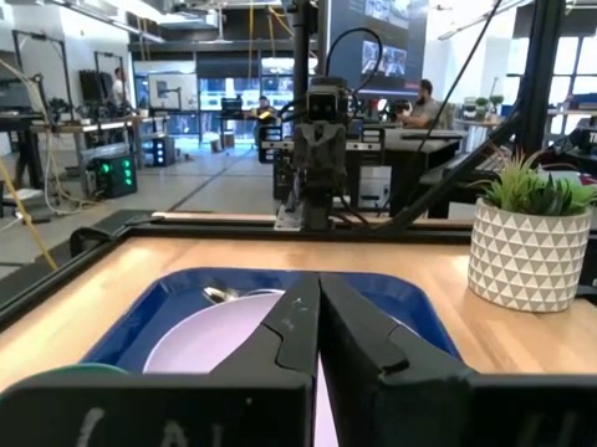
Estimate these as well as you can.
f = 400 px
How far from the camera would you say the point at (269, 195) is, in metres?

Approximately 4.49 meters.

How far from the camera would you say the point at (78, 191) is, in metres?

Approximately 4.42 meters.

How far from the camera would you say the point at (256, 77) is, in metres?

Approximately 5.76 meters.

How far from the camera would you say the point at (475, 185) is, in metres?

Approximately 0.91 meters.

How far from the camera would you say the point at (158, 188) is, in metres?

Approximately 4.87 meters.

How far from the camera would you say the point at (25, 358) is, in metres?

Approximately 0.40 meters.

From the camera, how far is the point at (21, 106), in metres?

The depth is 3.74 meters.

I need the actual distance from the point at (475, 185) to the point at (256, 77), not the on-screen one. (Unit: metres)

5.34 meters or so.

